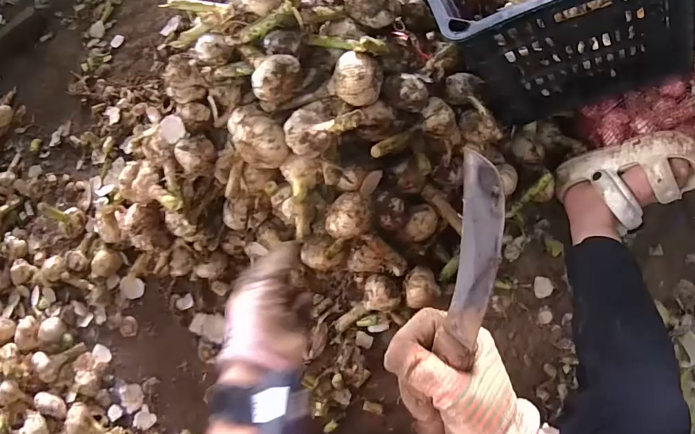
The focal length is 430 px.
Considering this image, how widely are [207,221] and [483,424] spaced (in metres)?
0.425

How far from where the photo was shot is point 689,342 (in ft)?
1.702

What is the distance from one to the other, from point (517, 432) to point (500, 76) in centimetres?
39.5

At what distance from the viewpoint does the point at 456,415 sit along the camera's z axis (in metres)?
0.231

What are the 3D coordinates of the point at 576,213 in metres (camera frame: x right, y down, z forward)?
(0.325, -0.018, 0.547)

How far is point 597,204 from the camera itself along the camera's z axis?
0.517 m

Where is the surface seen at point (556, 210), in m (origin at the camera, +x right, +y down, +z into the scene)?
(0.343, -0.024, 0.644)

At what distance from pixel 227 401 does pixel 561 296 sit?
52.2 centimetres

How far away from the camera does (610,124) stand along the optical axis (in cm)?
51.0

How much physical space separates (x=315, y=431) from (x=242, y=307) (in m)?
0.313

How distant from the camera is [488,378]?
0.799 feet

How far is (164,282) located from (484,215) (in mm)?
553

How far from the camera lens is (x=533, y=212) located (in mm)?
629

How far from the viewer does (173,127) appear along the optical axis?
493 mm

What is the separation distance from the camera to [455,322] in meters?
0.246

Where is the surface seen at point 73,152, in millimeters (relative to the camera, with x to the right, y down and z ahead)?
(-514, -150, 685)

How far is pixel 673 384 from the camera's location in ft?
1.003
